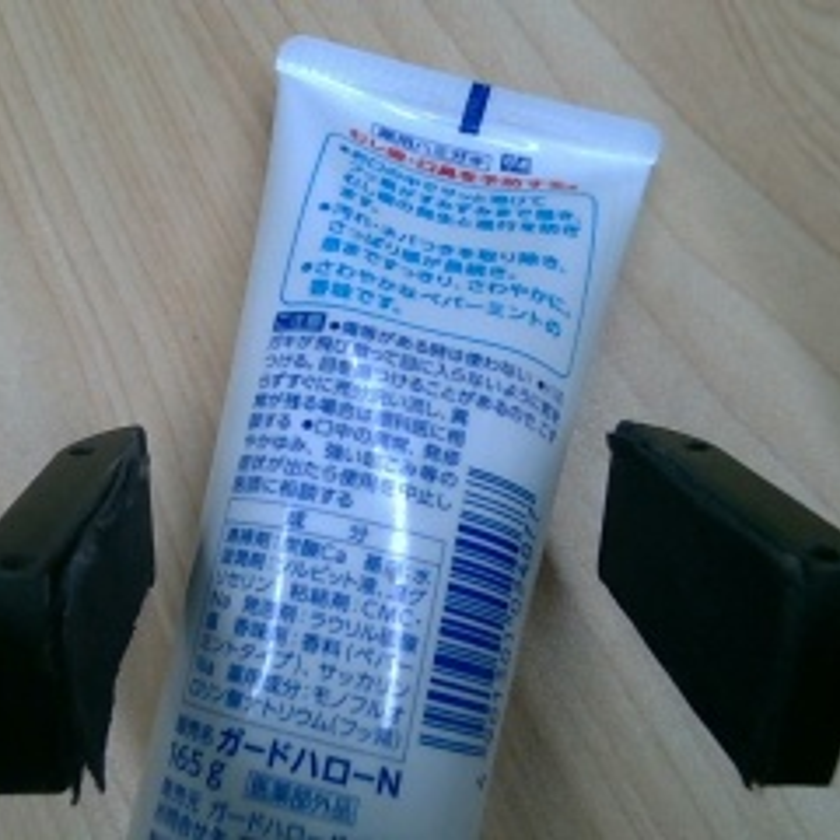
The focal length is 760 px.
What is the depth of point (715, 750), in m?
0.112
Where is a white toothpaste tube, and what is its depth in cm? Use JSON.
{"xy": [456, 187], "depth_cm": 10.9}
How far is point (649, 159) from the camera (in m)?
0.118
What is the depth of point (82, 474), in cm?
8.1
